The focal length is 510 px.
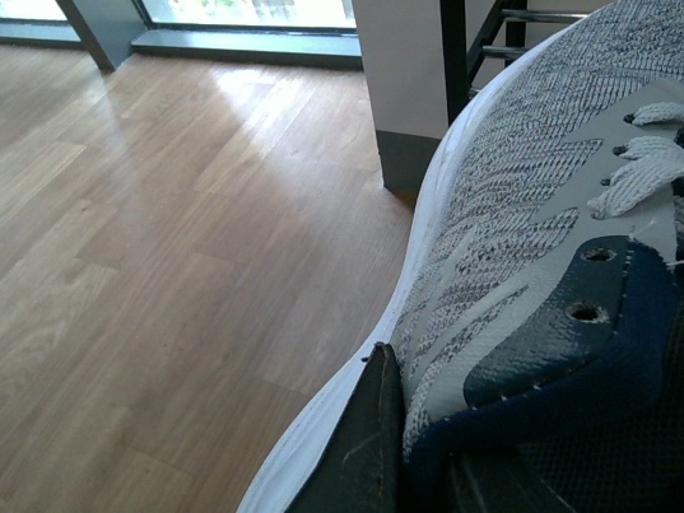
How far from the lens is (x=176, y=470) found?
67.7cm

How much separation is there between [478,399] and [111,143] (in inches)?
55.00

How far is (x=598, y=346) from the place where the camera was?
6.4 cm

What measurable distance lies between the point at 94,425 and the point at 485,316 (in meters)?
0.81

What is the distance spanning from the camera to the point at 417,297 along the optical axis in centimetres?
11.1

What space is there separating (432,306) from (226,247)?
34.36 inches

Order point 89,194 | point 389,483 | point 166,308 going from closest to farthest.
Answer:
point 389,483 < point 166,308 < point 89,194

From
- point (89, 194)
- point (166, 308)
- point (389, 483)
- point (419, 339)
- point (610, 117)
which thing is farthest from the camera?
point (89, 194)

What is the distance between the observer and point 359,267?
2.732 feet

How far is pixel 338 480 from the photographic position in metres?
0.06

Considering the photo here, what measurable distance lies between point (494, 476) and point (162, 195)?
3.666 ft

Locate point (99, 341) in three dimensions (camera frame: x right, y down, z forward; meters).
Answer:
(-0.402, 0.142, 0.854)

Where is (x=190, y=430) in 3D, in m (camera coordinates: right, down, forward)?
(-0.209, 0.241, 0.708)

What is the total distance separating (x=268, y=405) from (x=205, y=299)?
0.24 metres

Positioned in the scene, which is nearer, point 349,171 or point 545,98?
point 545,98

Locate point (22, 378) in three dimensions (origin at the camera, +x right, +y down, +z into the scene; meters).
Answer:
(-0.522, 0.200, 0.841)

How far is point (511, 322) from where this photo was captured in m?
0.07

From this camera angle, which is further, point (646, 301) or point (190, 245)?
point (190, 245)

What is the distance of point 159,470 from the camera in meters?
0.68

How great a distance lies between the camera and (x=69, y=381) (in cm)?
81.4

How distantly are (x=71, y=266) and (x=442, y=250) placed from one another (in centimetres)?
104.4

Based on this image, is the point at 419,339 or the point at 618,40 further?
the point at 618,40

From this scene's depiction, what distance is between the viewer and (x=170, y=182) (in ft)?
3.68
